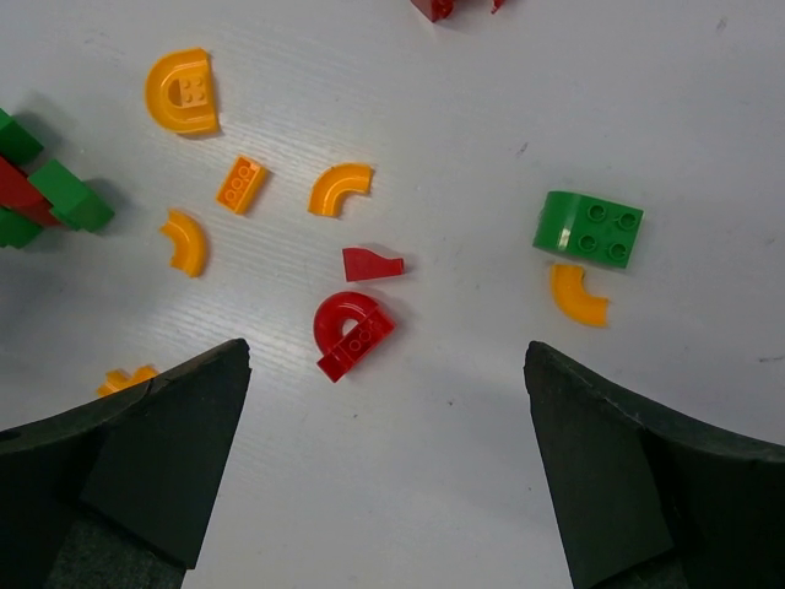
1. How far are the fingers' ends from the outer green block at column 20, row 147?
about 29.1 cm
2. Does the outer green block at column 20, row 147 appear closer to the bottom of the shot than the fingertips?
no
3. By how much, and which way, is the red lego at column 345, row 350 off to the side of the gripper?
left by 2.8 cm
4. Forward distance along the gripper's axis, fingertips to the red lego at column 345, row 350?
about 6.8 cm
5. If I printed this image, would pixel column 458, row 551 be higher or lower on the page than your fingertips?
lower
